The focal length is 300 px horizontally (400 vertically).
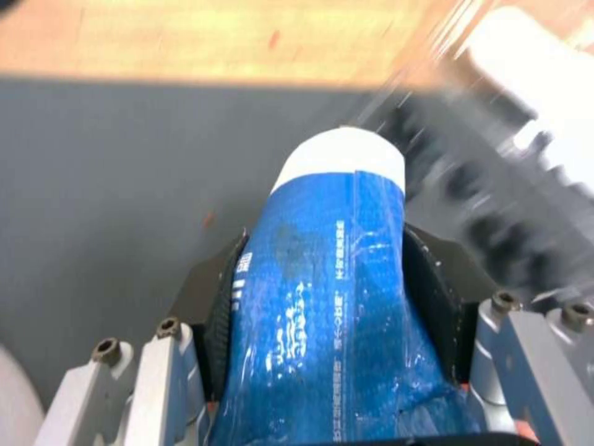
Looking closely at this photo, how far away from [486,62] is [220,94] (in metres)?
0.21

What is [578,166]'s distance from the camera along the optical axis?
208mm

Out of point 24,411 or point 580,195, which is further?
point 580,195

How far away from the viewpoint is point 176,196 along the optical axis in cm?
19.9

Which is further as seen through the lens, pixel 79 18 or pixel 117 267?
pixel 79 18

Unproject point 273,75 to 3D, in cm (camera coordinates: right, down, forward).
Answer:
(-1.8, -8.6, 23.2)

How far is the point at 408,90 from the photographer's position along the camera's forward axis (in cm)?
23.2

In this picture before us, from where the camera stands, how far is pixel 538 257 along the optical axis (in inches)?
7.49

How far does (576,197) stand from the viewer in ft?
0.66

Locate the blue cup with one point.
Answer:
(335, 291)

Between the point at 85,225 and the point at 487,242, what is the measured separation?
25.7 cm

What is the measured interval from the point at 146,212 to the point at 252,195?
68mm

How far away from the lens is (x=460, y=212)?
0.20 meters

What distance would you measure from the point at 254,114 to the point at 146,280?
11.2 cm

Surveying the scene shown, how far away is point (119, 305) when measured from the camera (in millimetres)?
177

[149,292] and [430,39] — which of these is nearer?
[149,292]

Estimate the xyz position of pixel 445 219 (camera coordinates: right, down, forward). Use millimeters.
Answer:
(97, -3, 195)

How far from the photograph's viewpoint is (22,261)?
0.18 m
